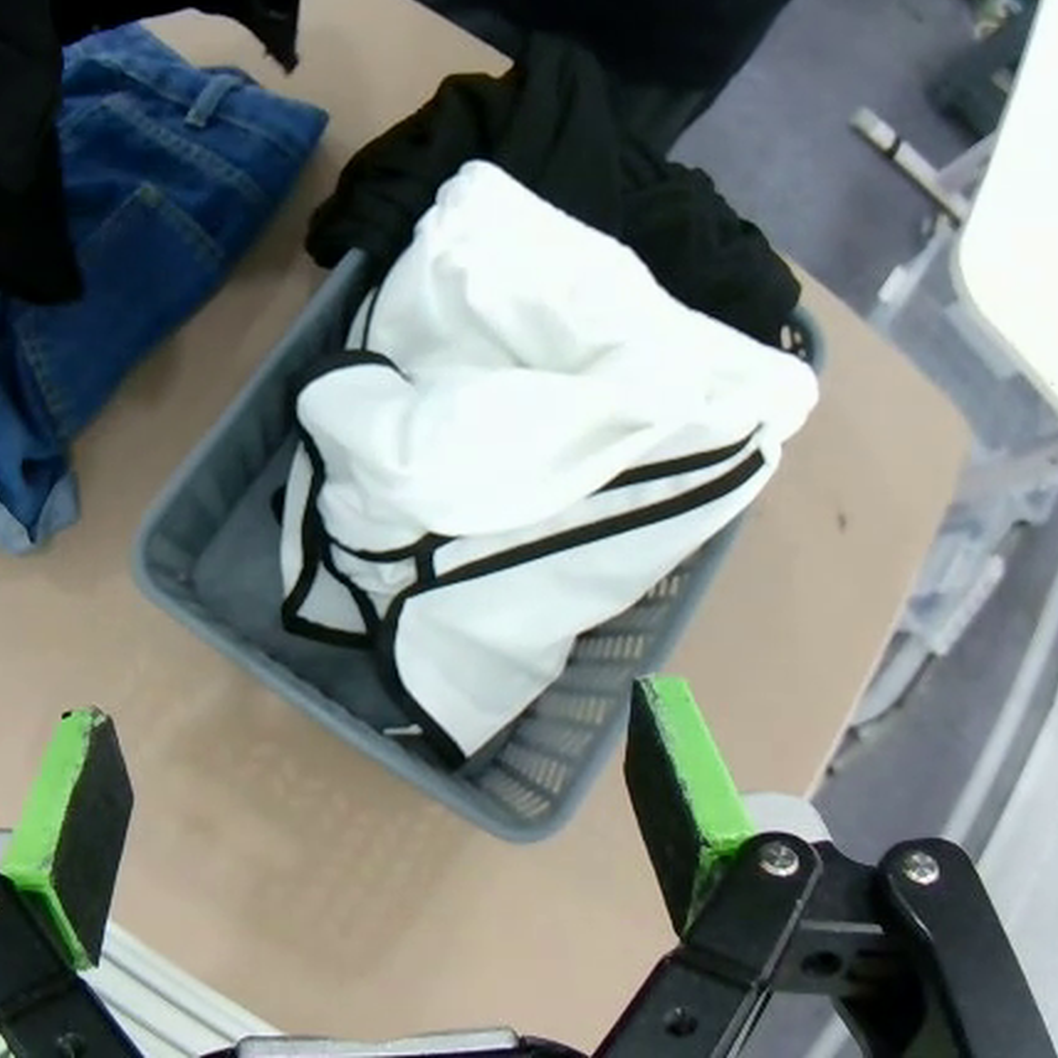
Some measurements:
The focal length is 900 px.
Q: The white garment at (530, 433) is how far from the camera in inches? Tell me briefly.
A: The distance from the camera to the white garment at (530, 433) is 14.9 inches.
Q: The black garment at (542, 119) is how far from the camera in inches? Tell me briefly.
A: The distance from the camera to the black garment at (542, 119) is 16.0 inches.
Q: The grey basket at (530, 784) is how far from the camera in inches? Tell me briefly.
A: The distance from the camera to the grey basket at (530, 784) is 16.4 inches.
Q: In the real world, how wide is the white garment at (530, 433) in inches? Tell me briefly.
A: The real-world width of the white garment at (530, 433) is close to 7.1 inches.
